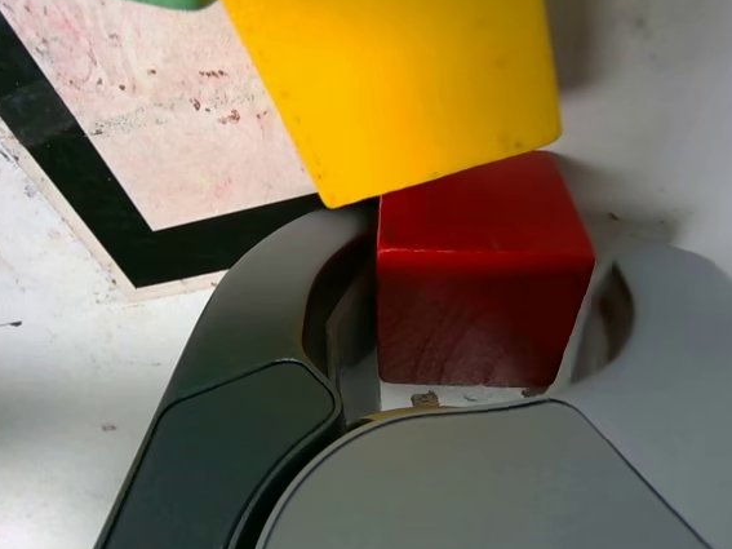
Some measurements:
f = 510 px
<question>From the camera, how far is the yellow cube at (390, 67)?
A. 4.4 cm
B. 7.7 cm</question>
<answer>B</answer>
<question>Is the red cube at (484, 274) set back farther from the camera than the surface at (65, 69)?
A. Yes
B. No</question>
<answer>B</answer>
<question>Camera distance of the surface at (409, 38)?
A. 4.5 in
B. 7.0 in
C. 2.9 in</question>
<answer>C</answer>
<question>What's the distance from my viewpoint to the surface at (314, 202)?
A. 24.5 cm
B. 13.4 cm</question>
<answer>B</answer>
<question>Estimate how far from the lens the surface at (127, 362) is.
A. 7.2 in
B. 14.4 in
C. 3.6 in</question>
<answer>A</answer>
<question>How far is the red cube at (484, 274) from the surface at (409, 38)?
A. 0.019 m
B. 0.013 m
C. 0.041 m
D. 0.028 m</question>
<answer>C</answer>
